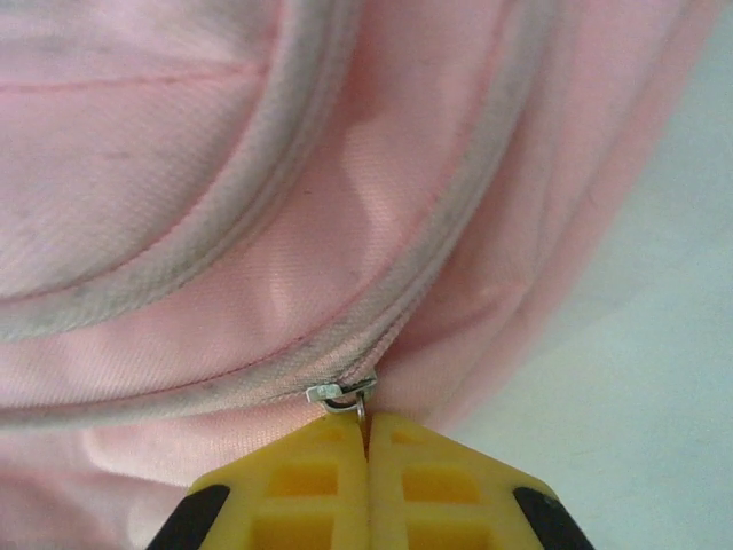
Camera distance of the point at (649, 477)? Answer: 147 mm
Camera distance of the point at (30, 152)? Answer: 98 mm
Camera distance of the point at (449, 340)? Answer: 117 mm
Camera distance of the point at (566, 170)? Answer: 117 mm
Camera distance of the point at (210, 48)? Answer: 94 mm
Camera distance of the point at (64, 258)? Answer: 93 mm
